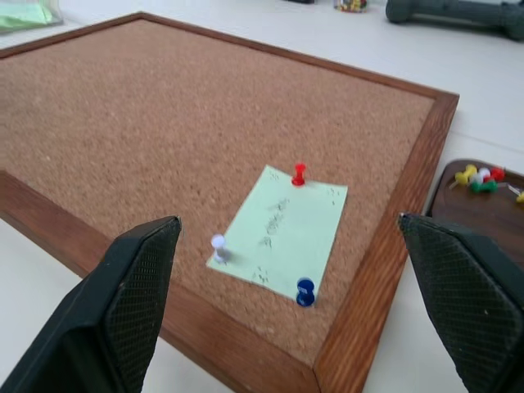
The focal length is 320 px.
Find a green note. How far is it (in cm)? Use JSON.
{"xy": [280, 227], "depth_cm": 16.3}
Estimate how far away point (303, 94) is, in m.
0.27
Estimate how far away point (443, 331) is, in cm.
7.9
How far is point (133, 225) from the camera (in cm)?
16.0
